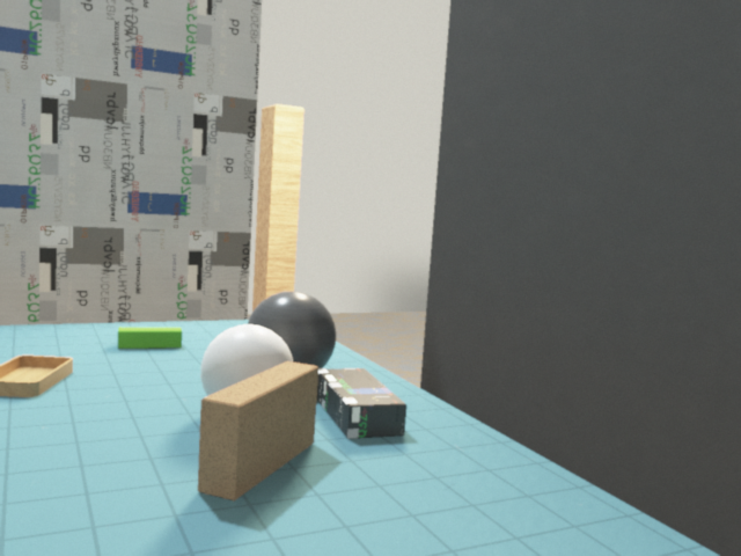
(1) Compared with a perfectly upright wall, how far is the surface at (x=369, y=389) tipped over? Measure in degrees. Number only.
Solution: 90
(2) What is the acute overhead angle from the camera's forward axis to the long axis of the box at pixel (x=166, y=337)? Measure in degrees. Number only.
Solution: 71
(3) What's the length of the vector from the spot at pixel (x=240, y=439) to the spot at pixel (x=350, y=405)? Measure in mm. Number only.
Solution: 100
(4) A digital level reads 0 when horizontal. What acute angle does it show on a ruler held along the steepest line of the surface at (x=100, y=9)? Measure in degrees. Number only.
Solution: 90
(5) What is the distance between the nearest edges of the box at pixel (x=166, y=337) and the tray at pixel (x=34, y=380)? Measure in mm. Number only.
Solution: 72
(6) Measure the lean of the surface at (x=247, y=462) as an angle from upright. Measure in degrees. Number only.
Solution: 0
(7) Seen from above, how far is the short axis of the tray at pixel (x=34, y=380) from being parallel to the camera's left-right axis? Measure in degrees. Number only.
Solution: 3
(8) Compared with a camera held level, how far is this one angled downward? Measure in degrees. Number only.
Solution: 7
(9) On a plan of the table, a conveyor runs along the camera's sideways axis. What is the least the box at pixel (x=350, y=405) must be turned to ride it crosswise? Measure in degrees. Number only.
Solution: 19
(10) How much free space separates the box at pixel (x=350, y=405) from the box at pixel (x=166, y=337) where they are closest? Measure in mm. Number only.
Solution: 167
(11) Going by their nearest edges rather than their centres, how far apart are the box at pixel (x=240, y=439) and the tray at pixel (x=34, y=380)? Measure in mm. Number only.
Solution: 167
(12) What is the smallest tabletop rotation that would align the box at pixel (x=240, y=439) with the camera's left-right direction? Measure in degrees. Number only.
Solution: 69
